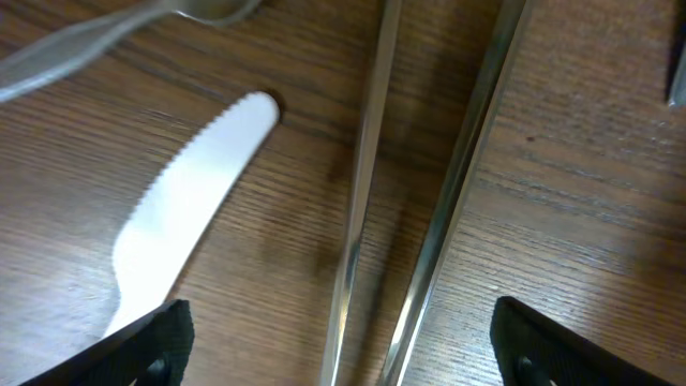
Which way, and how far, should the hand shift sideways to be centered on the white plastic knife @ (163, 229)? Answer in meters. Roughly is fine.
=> Left 0.06 m
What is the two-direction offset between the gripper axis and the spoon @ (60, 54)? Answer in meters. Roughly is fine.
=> Left 0.08 m, up 0.06 m
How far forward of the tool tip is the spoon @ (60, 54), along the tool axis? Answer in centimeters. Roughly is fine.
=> ~4 cm
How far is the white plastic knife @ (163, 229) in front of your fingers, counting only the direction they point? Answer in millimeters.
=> ~25 mm
